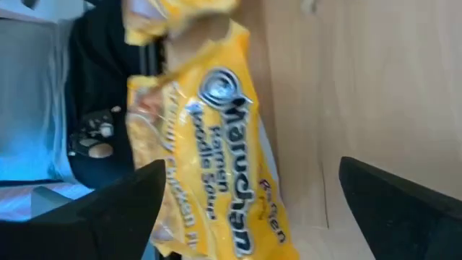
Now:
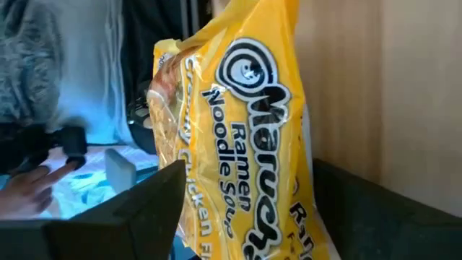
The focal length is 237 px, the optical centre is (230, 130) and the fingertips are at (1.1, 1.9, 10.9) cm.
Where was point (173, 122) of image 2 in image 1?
[158, 136]
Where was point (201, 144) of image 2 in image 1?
[184, 148]
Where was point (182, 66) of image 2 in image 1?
[164, 91]
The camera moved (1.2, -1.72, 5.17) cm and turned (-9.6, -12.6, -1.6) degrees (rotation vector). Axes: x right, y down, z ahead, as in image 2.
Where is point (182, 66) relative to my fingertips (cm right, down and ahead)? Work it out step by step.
In image 1: (164, 91)
Lens distortion: small
Corrected for the turn = (164, 91) rotated by (9.6, 12.6, 1.6) degrees = (218, 50)
Disparity in x = 218 − 182 = 36 px
Pixels from centre = 218 − 230 = -12 px
Depth = (focal length × move right − pixels from centre × move ahead) / disparity = (237 × 1.2 − (-12) × 5.17) / 36 = (284.4 − (-62.04)) / 36 = 346.44 / 36 = 9.6 cm
Right of the camera = (x − centre x) × depth / focal length = (182 − 230) × 9.6 / 237 = -1.9 cm
Down from the camera = (y − centre y) × depth / focal length = (66 − 130) × 9.6 / 237 = -2.6 cm
Offset = (right, down, depth) − fingertips = (-1.9, -2.6, 9.6) − (1.1, 1.9, 10.9) = (-3.0, -4.5, -1.3) cm
Is that point where the fingertips would close? no
